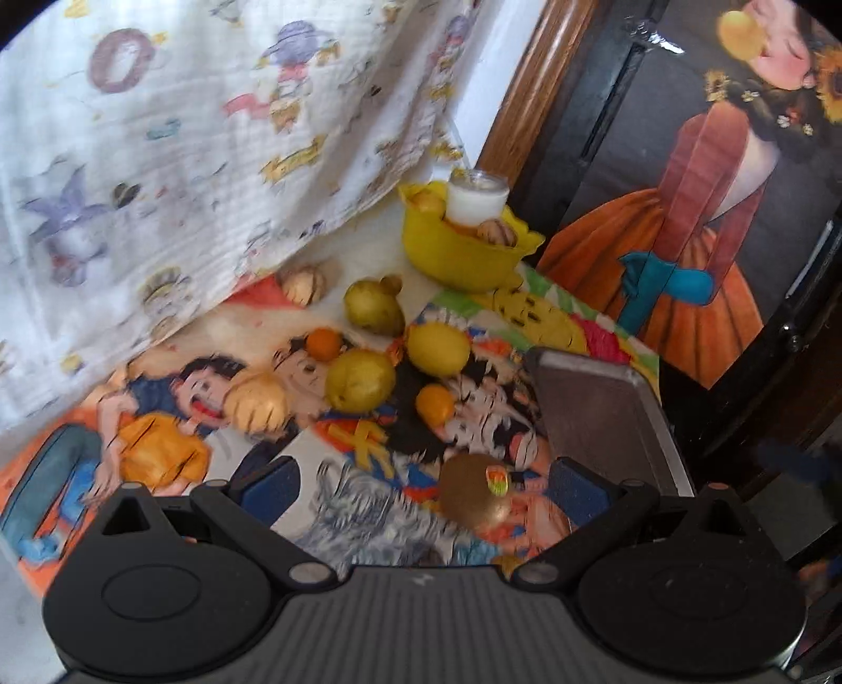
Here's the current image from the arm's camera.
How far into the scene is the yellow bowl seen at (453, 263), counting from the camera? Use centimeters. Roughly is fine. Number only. 50
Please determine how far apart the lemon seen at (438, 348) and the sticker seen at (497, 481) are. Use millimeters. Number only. 151
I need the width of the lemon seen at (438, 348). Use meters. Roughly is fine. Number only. 0.06
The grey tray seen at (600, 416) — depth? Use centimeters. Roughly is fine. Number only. 44
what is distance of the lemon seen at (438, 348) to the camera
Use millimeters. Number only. 378
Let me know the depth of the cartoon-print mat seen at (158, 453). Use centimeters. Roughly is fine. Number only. 23
